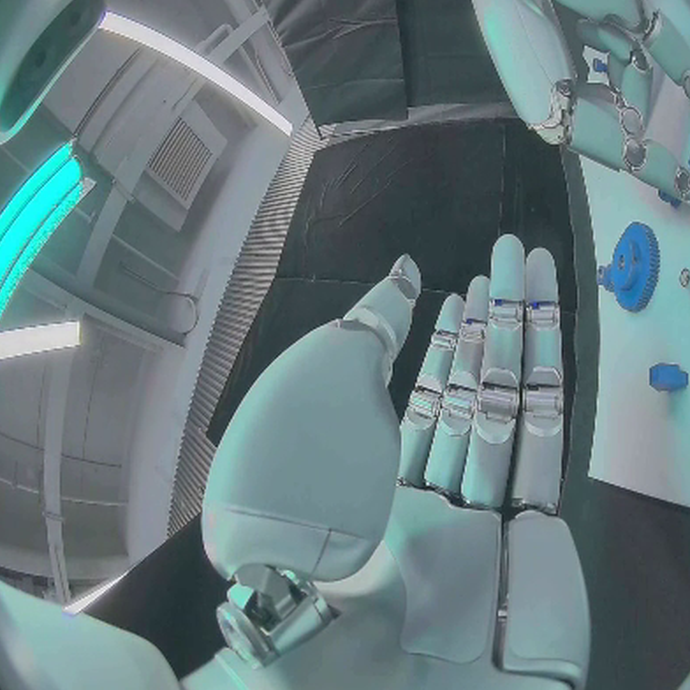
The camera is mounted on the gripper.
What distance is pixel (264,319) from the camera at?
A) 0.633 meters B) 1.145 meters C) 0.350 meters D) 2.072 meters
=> B)
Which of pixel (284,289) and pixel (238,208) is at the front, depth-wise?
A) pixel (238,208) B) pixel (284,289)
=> B)
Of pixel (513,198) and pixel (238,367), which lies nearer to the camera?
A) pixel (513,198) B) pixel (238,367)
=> A)
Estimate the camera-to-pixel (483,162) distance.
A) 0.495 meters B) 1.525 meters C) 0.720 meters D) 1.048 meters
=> C)
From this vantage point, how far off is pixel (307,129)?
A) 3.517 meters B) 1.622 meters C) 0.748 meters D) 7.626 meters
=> B)
